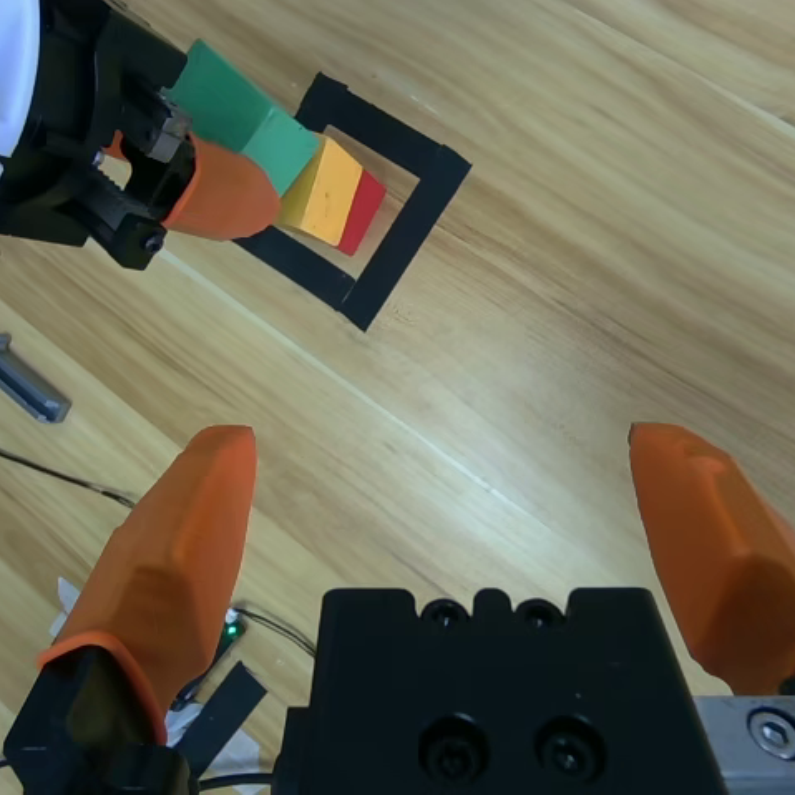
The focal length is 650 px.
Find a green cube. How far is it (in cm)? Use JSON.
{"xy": [236, 115], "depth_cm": 22.3}
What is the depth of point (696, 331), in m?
0.306
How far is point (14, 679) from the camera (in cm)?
42.4
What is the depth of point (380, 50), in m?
0.341
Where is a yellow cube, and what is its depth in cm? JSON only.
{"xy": [316, 204], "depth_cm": 27.3}
